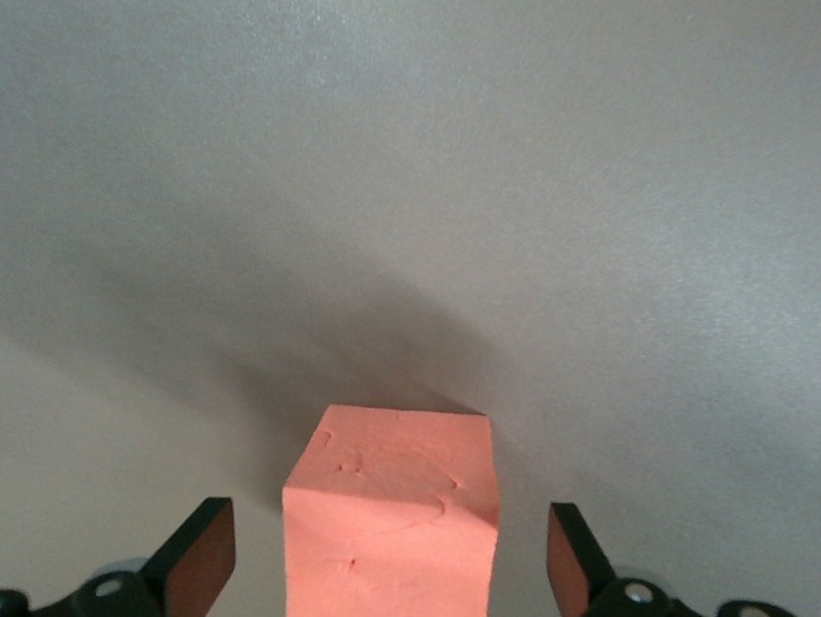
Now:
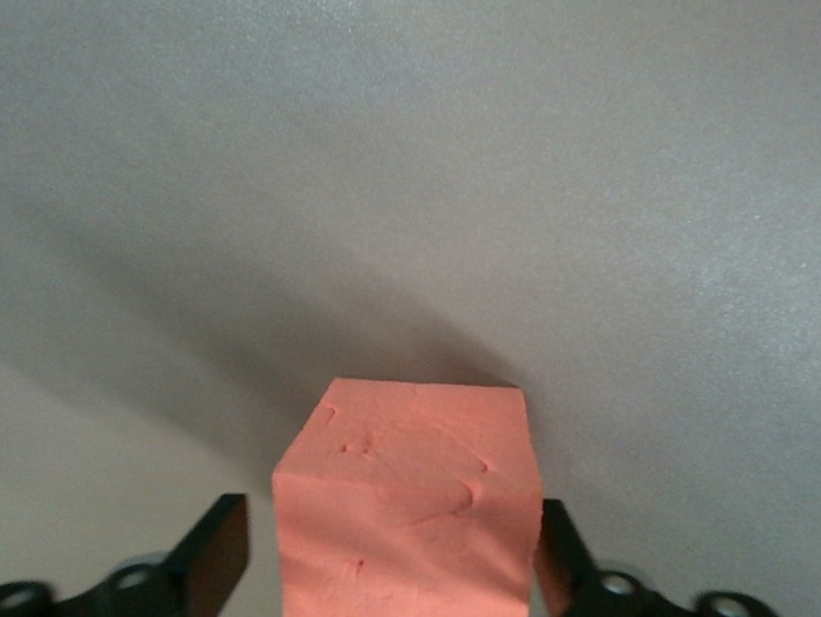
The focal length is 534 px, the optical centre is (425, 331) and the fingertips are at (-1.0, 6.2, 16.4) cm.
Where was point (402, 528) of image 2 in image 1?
[387, 534]
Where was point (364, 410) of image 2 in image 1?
[356, 434]
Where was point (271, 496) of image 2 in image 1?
[275, 503]
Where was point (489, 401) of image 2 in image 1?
[460, 427]
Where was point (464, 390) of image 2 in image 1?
[440, 417]
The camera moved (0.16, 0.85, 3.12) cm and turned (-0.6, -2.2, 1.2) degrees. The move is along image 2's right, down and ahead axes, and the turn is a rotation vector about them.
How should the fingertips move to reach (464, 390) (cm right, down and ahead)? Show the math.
Match in image 1: (440, 417)
Lens distortion: small, but the point shifts too little to triangulate reliably
Depth by eye ≈ 16.7 cm
Right of the camera = (x - centre x) × depth / focal length = (464 - 425) × 16.7 / 534 = 1.2 cm
Down from the camera = (y - centre y) × depth / focal length = (390 - 331) × 16.7 / 534 = 1.8 cm
From the fingertips = (right, down, depth) - fingertips = (1.2, 1.8, 16.7) - (-1.0, 6.2, 16.4) = (2.2, -4.4, 0.3) cm
Is that point where the fingertips would close? no
